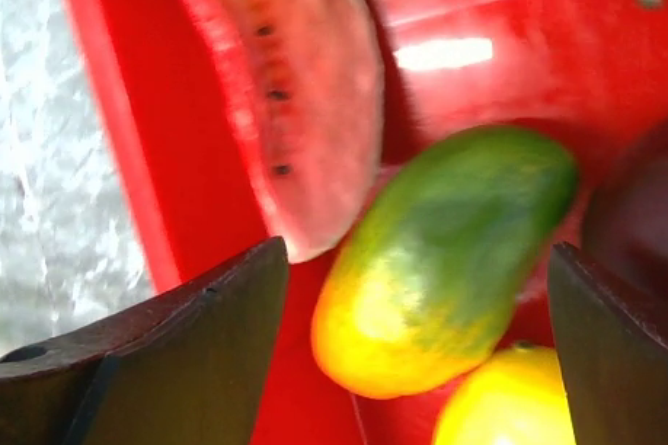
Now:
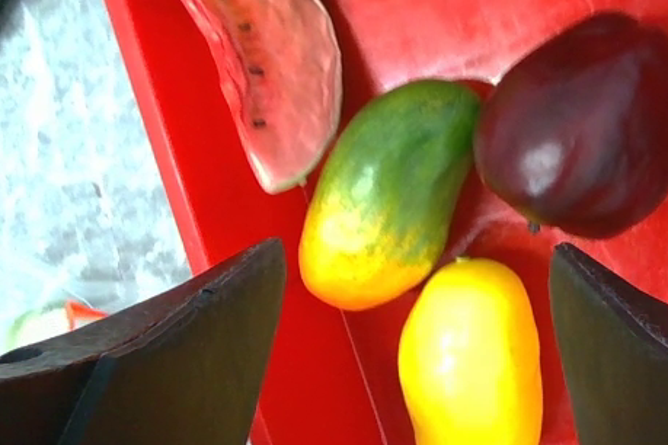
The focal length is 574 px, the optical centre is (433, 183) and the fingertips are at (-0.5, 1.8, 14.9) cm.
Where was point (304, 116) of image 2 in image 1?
[339, 159]
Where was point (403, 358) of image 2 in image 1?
out of view
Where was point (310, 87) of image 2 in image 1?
[347, 118]
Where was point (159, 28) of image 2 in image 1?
[136, 10]
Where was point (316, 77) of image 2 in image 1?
[354, 103]
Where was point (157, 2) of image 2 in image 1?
out of view
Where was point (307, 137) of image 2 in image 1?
[343, 187]
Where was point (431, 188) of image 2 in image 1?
[511, 274]
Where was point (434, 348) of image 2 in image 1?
out of view
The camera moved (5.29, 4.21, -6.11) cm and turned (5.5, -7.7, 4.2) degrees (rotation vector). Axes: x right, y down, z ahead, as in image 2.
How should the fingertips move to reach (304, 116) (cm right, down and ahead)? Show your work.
Same point in image 1: (339, 159)
Lens distortion: small
With the camera's turn undone = (339, 159) rotated by (-5.5, 7.7, -4.2) degrees = (417, 218)
Disparity in x = 417 - 304 = 113 px
Pixels from centre = 417 - 433 = -16 px
Depth = (focal length * move right - pixels from centre * move ahead) / disparity = (574 * 5.29 - (-16) * (-6.11)) / 113 = (3036.46 - 97.76) / 113 = 2938.7 / 113 = 26.0 cm
Right of the camera = (x - centre x) * depth / focal length = (304 - 433) * 26.0 / 574 = -5.8 cm
Down from the camera = (y - centre y) * depth / focal length = (116 - 183) * 26.0 / 574 = -3.0 cm
Offset = (right, down, depth) - fingertips = (-5.8, -3.0, 26.0) - (-0.5, 1.8, 14.9) = (-5.3, -4.8, 11.1) cm
Would the fingertips close on that exact spot? no
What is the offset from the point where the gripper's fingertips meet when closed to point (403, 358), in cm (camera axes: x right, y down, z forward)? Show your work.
Same point in image 1: out of view, so can't triangulate
Depth by eye ~ 26.2 cm
Right of the camera = (x - centre x) * depth / focal length = (403 - 433) * 26.2 / 574 = -1.4 cm
Down from the camera = (y - centre y) * depth / focal length = (358 - 183) * 26.2 / 574 = 8.0 cm
Offset = (right, down, depth) - fingertips = (-1.4, 8.0, 26.2) - (-0.5, 1.8, 14.9) = (-0.9, 6.2, 11.3) cm
Would the fingertips close on that exact spot? no
